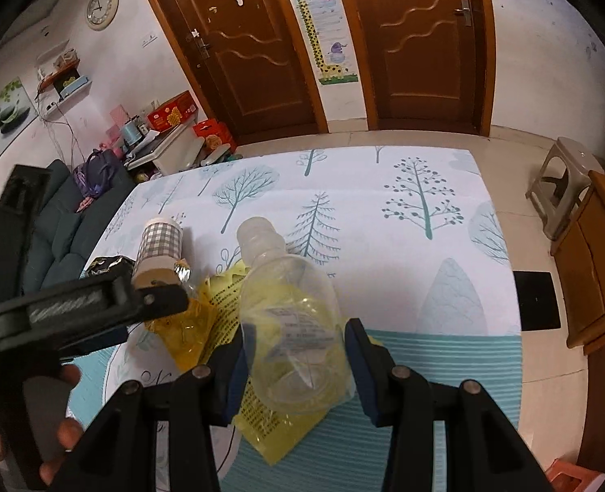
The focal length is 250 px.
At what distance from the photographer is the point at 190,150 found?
65.32 inches

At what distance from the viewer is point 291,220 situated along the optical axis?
263mm

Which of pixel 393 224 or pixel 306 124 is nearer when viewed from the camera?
pixel 393 224

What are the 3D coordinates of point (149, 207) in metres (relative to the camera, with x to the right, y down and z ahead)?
(-0.279, -0.074, 0.390)

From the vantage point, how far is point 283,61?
1.42 meters

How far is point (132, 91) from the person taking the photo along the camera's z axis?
1.49 m

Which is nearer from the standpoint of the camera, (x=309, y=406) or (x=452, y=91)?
(x=309, y=406)

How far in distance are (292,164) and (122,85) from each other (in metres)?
2.34

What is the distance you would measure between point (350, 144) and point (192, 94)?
1.28 meters

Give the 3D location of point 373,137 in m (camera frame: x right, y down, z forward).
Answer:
(0.479, -0.742, 1.522)

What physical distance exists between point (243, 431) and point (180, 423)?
0.404 ft

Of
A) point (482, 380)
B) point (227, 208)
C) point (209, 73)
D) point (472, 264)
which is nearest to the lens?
point (482, 380)

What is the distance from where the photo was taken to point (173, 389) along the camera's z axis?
0.198 feet

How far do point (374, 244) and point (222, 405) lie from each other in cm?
18.6

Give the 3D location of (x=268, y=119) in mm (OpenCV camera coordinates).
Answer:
(-282, -1057, 1861)

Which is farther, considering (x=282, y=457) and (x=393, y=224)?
(x=393, y=224)

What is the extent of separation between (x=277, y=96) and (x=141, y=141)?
3.713 ft

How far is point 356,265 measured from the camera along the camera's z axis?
209 mm

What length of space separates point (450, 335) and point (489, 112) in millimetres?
1831

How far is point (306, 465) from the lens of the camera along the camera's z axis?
4.74 inches

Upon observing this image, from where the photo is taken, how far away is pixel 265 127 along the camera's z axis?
6.337 feet

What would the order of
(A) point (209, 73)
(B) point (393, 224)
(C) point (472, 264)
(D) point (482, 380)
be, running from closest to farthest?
(D) point (482, 380), (C) point (472, 264), (B) point (393, 224), (A) point (209, 73)

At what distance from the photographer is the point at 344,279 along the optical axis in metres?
0.20
